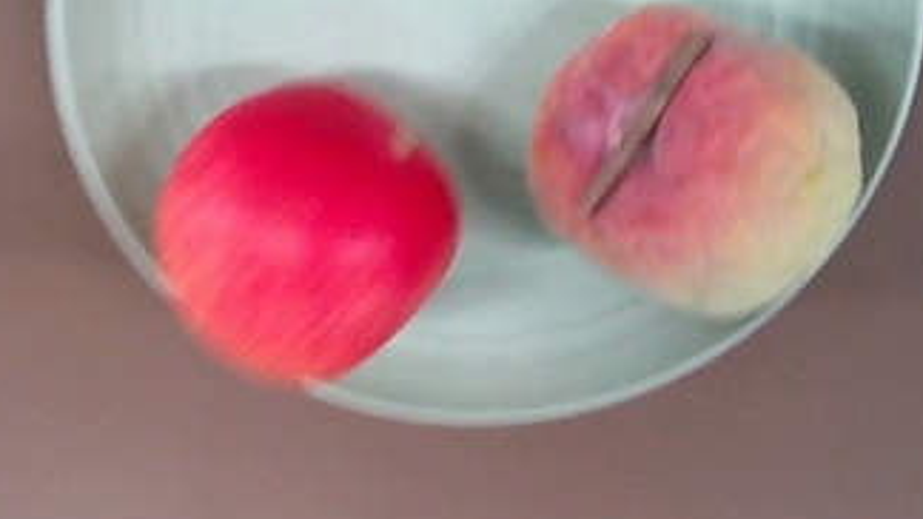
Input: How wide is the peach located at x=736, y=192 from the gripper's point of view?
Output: approx. 3.1 in
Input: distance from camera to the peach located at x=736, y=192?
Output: approx. 9.7 in
